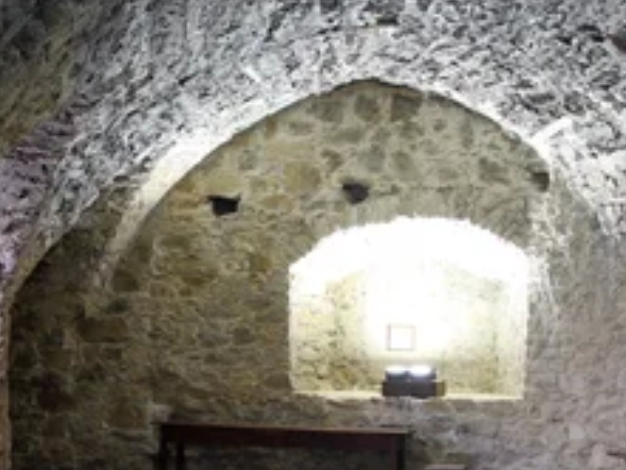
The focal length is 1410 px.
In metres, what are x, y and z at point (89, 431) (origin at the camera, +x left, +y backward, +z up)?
(1.32, -8.31, -1.16)

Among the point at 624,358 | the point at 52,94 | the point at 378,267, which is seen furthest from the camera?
the point at 378,267

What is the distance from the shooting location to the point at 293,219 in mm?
8321

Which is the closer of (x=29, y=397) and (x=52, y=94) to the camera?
(x=52, y=94)

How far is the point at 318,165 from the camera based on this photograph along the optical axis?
8316 mm

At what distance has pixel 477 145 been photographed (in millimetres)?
8229

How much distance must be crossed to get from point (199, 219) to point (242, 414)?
118cm

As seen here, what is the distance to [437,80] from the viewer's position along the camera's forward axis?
7146mm

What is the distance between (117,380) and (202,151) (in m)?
1.45

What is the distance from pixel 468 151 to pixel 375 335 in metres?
1.77

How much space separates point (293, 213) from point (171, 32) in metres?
3.10

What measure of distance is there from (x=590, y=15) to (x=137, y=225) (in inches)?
136

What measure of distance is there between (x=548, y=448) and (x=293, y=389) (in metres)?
1.53

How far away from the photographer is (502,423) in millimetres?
8109

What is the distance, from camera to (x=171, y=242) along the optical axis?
328 inches

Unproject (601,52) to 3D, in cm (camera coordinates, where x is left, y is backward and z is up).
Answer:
(-124, -602, 78)

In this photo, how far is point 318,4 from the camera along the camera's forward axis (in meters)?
5.57

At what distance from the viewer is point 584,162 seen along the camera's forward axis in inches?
290

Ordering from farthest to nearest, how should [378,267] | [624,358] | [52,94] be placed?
[378,267]
[624,358]
[52,94]

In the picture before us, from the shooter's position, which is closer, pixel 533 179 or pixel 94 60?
pixel 94 60

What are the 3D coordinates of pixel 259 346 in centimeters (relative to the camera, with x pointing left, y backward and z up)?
(32, -833, -66)

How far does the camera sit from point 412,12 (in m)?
5.87
